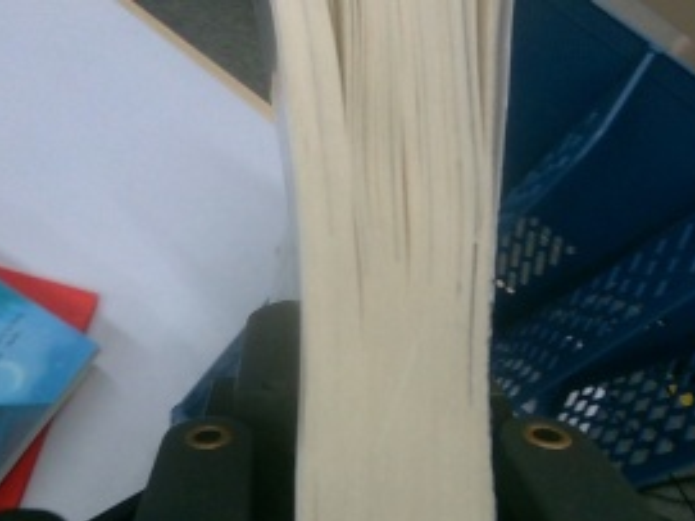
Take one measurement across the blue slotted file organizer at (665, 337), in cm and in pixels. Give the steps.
Real size ≈ 22.6 cm
Edge pixels: (658, 477), (681, 64)
Size in the image = √((681 - 658)² + (477 - 64)²) = 414 px
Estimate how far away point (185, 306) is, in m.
0.460
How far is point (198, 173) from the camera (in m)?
0.503
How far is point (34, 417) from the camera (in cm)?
36.6
